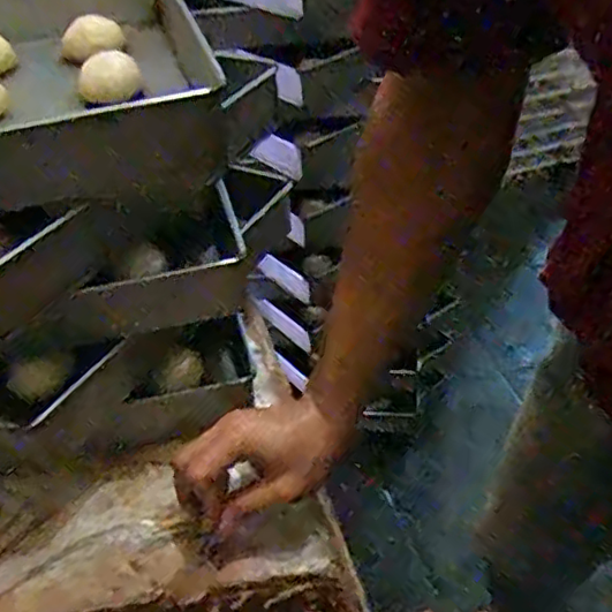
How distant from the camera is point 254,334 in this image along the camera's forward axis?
72.2cm

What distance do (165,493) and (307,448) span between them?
154mm

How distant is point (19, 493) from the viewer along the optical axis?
60.6 centimetres

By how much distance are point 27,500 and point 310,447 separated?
267 millimetres

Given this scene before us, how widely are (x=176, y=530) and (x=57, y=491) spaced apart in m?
0.124

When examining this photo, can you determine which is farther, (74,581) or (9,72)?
(9,72)

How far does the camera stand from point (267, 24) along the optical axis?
99.6 centimetres

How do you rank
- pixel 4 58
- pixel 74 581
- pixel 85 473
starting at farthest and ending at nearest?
pixel 4 58
pixel 85 473
pixel 74 581

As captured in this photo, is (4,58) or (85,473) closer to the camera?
(85,473)

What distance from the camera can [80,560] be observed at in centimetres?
55.0

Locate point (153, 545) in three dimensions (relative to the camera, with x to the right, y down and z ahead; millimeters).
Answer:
(-125, 197, 562)

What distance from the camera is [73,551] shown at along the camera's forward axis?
1.825 ft

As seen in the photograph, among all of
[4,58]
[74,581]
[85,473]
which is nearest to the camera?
[74,581]

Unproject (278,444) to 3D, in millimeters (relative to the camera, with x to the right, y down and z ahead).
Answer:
(-21, 103, 520)

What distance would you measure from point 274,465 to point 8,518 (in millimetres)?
251

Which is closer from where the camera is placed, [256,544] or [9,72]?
[256,544]

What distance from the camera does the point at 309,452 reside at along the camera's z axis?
52.4 centimetres

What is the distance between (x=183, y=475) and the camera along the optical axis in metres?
0.519

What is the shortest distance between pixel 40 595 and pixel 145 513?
0.105 meters

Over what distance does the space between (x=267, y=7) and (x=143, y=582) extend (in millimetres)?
786

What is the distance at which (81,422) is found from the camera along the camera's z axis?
643mm

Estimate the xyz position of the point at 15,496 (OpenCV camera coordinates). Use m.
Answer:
(-0.259, 0.170, 0.603)

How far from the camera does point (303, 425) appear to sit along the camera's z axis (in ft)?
1.730
